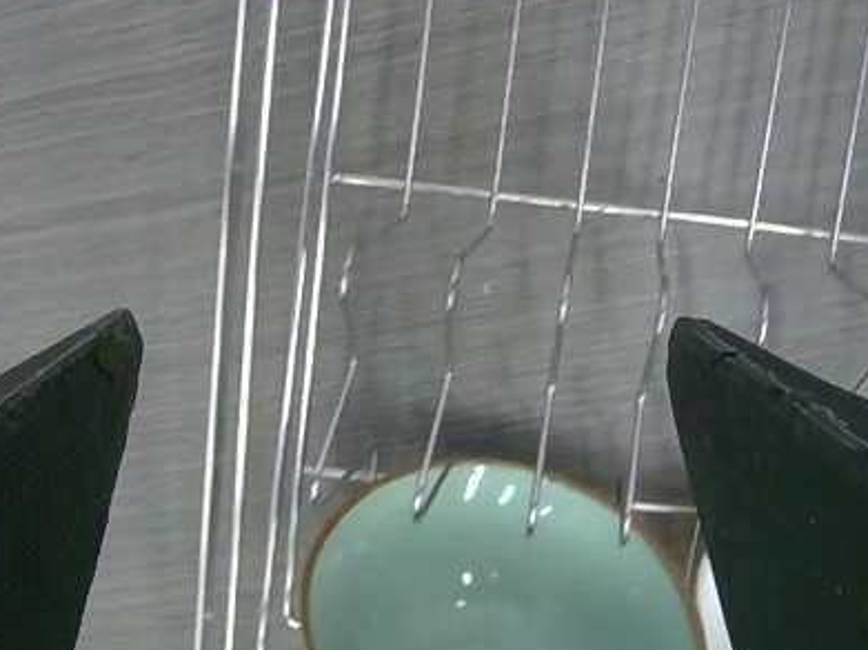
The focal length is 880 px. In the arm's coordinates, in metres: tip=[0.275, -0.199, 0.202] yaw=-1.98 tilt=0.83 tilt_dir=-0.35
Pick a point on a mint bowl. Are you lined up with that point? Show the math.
Mint bowl: at (498, 617)
Where the gripper would land if it went straight down: (453, 249)
Offset right in the picture ~ 0.016 m
Offset up in the picture ~ -0.114 m
Picture right, in the arm's axes = (cos(yaw), sin(yaw)) = (cos(-1.98), sin(-1.98)) = (-0.398, -0.917)
Picture up, in the arm's axes = (-sin(yaw), cos(yaw)) = (0.917, -0.398)
Move = offset right * picture right + offset up * picture up = 0.016 * (-0.398, -0.917) + (-0.114) * (0.917, -0.398) = (-0.111, 0.031) m
New position = tip + move = (0.275, -0.199) + (-0.111, 0.031) = (0.164, -0.168) m
Length of the move = sqrt((-0.111)**2 + 0.031**2) = 0.115 m
Lined up (within 0.02 m)? 0.115 >= 0.02, so no
